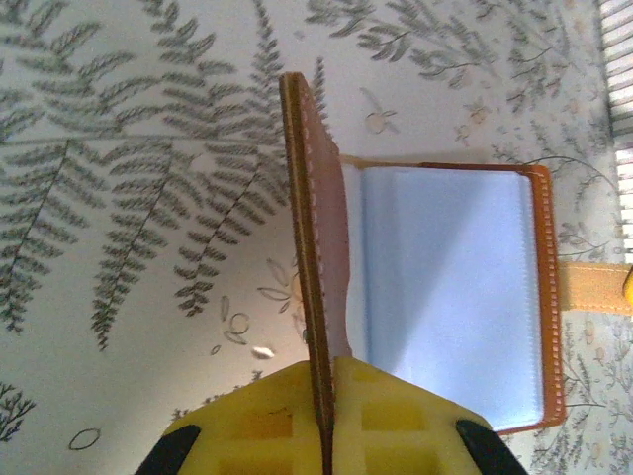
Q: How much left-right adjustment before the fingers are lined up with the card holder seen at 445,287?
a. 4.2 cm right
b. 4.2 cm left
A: a.
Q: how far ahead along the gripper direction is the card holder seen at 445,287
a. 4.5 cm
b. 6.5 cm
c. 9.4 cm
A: a.
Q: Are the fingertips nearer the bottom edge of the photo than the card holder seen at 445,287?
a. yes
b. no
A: a.
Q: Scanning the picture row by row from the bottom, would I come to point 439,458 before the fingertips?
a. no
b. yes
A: b.
